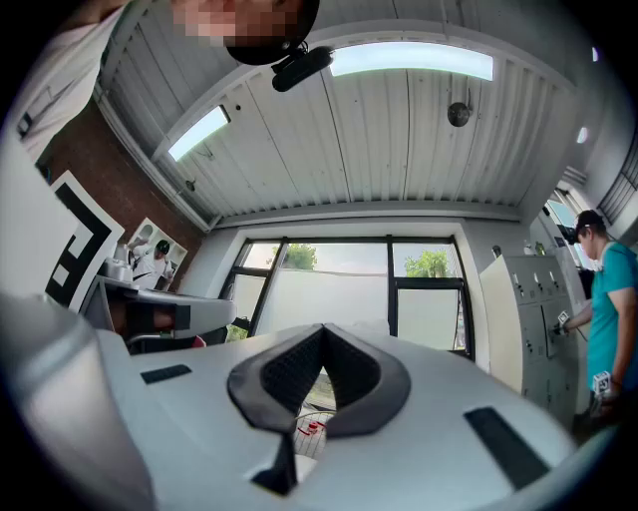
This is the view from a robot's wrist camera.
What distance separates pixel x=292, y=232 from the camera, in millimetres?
Somewhere near 2397 mm.
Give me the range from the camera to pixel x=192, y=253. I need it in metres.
About 2.652 m from the camera.
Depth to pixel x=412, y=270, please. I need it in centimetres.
It's about 169.8 cm away.
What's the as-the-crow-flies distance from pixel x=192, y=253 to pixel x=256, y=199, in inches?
Around 76.8 in, point to point.
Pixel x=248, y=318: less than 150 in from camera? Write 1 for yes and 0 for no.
1
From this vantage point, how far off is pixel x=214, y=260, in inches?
Its depth is about 95.3 in.
